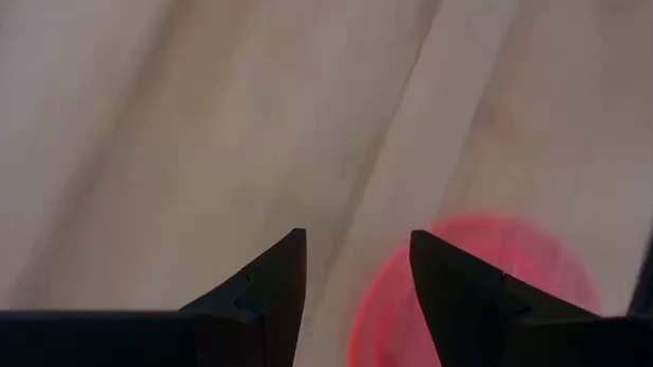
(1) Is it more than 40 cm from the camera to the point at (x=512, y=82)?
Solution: No.
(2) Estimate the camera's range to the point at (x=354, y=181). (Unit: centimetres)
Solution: About 19.5 cm.
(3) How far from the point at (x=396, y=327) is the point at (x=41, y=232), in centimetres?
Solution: About 19.1 cm.
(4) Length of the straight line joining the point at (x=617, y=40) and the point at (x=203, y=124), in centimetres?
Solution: About 27.6 cm.
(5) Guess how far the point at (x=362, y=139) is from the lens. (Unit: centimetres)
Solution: About 19.6 cm.
